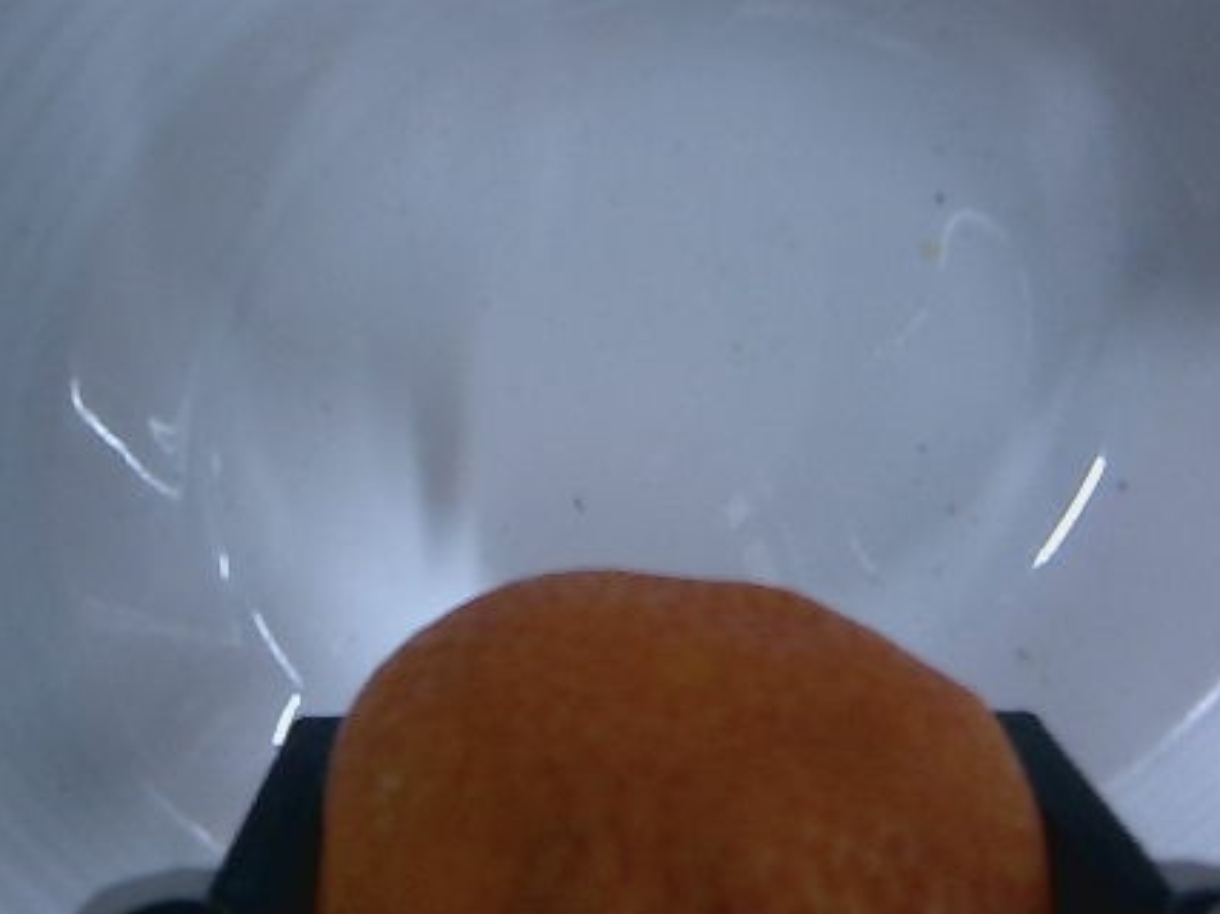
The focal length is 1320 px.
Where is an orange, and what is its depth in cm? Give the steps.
Pixel: (610, 772)
Edges: (330, 775), (1021, 775)
Span in the image = 1021 − 330 = 691 px
Real span ≈ 6.3 cm
Depth = focal length × real span ÷ span in the image = 1320 × 6.3 ÷ 691 = 12.0 cm
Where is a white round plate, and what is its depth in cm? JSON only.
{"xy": [464, 101], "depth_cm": 13.9}
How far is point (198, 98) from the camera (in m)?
0.13
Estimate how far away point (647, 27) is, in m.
0.14
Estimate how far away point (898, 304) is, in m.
0.17
